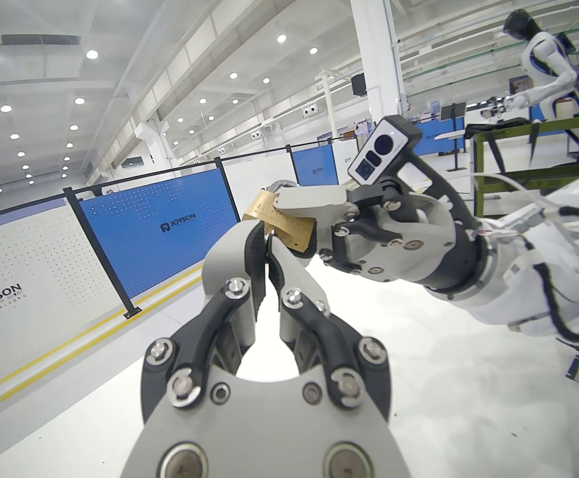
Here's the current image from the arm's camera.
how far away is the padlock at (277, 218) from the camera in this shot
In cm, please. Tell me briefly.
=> Approximately 14.0 centimetres.
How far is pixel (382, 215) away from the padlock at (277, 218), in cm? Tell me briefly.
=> That's roughly 6.6 centimetres.
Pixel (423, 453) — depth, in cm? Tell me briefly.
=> 19.1 centimetres or so.
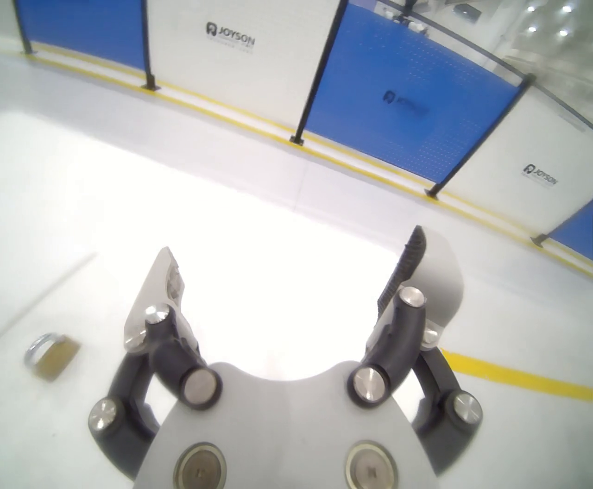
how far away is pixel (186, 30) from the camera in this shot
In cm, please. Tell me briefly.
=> Approximately 162.1 centimetres.
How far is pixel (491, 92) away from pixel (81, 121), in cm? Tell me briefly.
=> That's roughly 298.8 centimetres.
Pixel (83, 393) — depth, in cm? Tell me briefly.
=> 21.2 centimetres or so.
